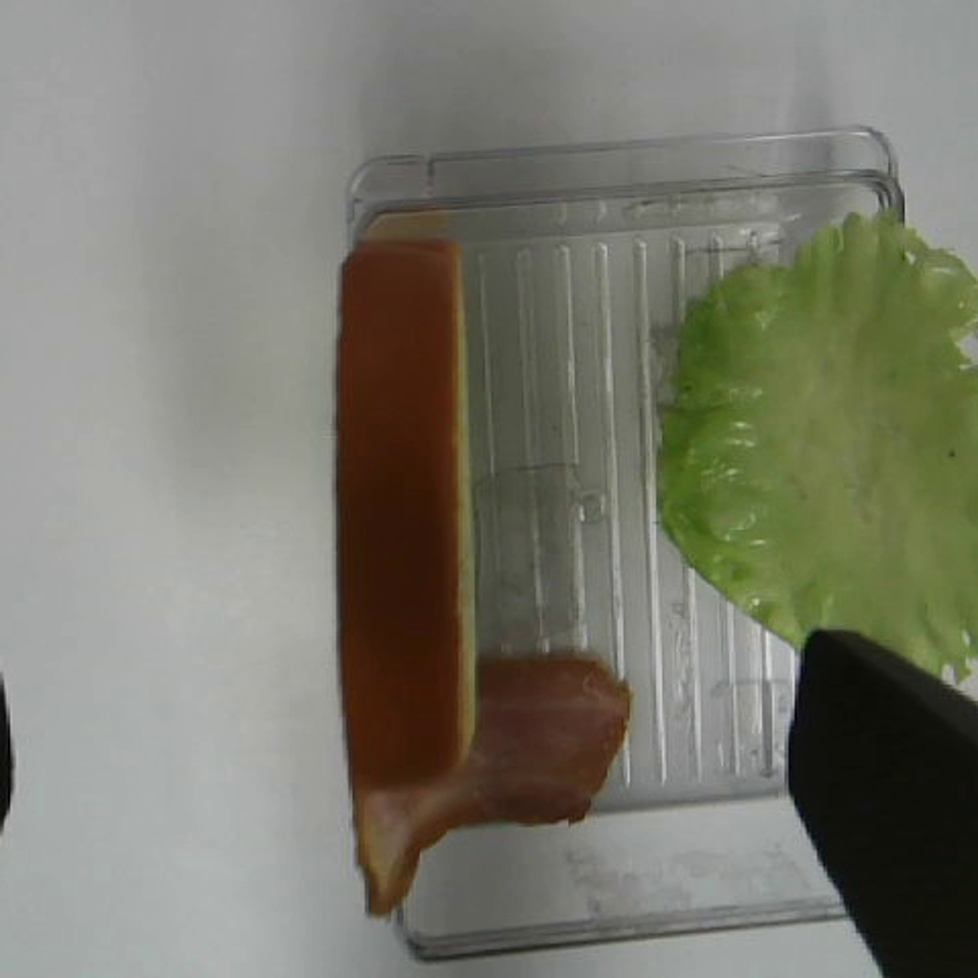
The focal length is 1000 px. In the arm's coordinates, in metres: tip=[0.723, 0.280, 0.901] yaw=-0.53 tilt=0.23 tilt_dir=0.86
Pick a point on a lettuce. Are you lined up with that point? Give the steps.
Lettuce: pixel (840, 490)
Spot straight below the gripper: (388, 636)
Offset right in the image ≈ 0.124 m
Offset up in the image ≈ 0.003 m
Image right, in the arm's axes = (cos(yaw), sin(yaw)) = (cos(-0.53), sin(-0.53)) = (0.863, -0.506)
Image up, in the arm's axes = (-sin(yaw), cos(yaw)) = (0.506, 0.863)
Move = offset right * image right + offset up * image up = 0.124 * (0.863, -0.506) + 0.003 * (0.506, 0.863) = (0.109, -0.060) m
Target = tip + move = (0.723, 0.280) + (0.109, -0.060) = (0.832, 0.220) m
Length of the move = sqrt(0.109^2 + (-0.060)^2) = 0.124 m
Lined up (within 0.02 m)? 0.124 >= 0.02, so no
